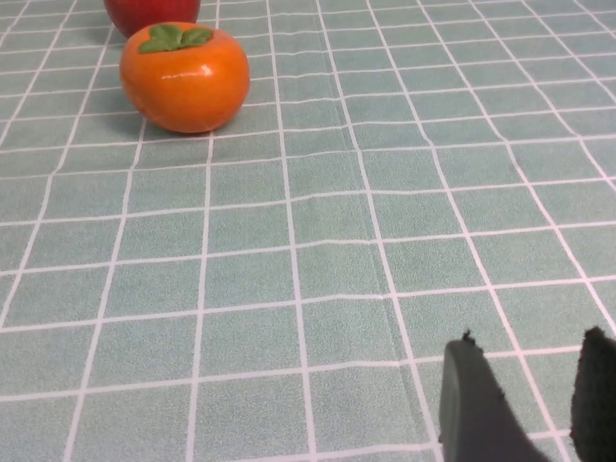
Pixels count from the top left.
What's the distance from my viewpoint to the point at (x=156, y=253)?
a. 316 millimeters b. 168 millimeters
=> a. 316 millimeters
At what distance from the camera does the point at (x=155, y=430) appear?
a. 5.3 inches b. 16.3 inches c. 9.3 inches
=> c. 9.3 inches
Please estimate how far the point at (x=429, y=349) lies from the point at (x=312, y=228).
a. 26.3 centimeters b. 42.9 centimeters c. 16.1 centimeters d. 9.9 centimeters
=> d. 9.9 centimeters
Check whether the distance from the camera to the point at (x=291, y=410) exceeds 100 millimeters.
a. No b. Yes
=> b. Yes
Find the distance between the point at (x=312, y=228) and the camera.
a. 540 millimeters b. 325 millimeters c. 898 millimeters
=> b. 325 millimeters
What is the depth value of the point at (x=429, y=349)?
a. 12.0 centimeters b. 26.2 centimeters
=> b. 26.2 centimeters
